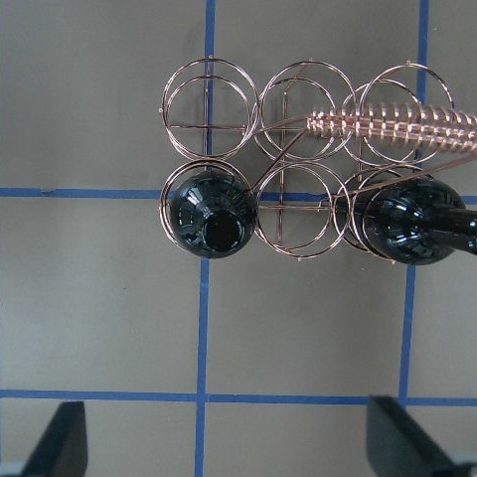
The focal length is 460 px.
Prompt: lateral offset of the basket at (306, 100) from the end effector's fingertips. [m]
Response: It comes to 0.119 m to the right.

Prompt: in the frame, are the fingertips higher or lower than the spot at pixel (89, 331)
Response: The fingertips are lower in the frame.

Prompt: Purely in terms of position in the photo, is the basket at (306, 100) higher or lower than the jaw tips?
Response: The basket at (306, 100) is higher in the photo.

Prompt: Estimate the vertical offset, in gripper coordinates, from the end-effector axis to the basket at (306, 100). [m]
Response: Move the gripper 0.172 m up.

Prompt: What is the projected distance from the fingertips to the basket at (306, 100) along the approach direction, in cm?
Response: The basket at (306, 100): 38.2 cm.

